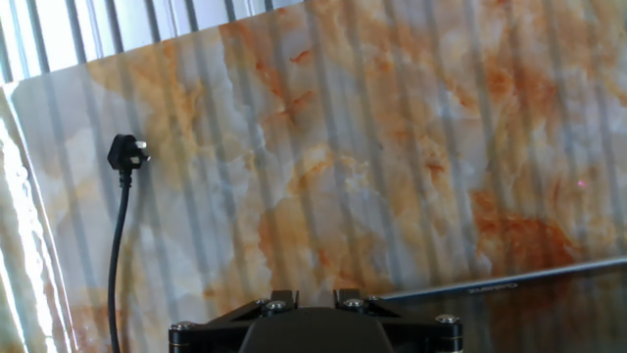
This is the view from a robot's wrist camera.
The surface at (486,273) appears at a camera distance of 47.3 centimetres.
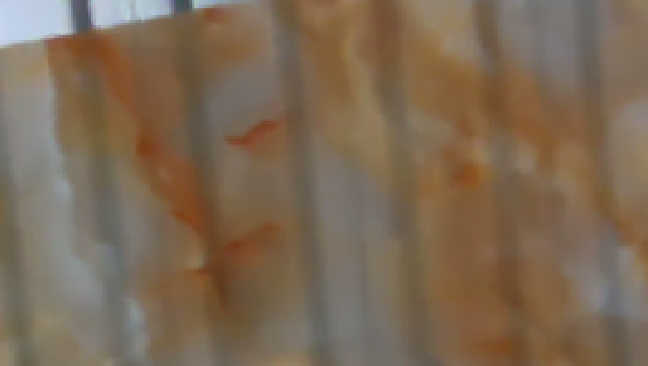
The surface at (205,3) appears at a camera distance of 46.9 centimetres.
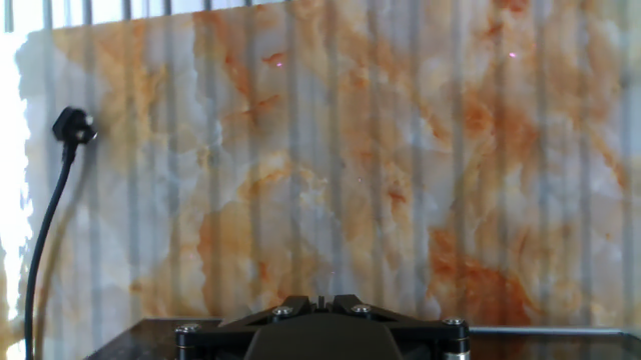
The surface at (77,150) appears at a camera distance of 45.3 centimetres.
